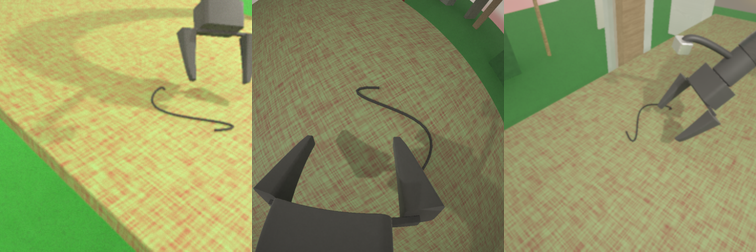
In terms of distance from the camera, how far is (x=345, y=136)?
0.209 meters

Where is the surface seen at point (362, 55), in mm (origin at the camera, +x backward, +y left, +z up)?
(-239, 29, 136)

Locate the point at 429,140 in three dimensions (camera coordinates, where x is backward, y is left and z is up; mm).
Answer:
(-221, -87, -24)

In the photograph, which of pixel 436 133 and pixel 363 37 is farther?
pixel 363 37

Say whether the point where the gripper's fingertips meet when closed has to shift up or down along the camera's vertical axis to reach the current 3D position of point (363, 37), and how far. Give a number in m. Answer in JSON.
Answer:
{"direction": "up", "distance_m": 0.206}

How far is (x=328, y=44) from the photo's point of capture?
238 millimetres

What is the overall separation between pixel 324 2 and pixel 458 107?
1.547 feet

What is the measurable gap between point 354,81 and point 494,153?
0.345 metres

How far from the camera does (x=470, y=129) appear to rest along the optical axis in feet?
0.767

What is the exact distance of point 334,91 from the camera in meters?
0.220

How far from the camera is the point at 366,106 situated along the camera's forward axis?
221 mm

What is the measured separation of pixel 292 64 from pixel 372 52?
0.548 ft

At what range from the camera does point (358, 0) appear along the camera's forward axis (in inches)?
11.06

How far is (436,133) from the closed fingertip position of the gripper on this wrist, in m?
0.147

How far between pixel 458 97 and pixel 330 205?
0.315m

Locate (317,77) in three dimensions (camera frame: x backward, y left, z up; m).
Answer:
(-0.222, 0.111, 0.088)

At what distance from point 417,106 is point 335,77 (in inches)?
6.07

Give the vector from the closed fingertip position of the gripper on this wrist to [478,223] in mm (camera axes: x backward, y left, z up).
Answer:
(-31, -264, -207)

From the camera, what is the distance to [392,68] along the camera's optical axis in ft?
0.786

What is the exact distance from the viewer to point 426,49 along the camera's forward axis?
0.852 ft

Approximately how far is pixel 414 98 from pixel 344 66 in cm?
14.2

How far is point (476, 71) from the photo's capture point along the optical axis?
139.6 centimetres
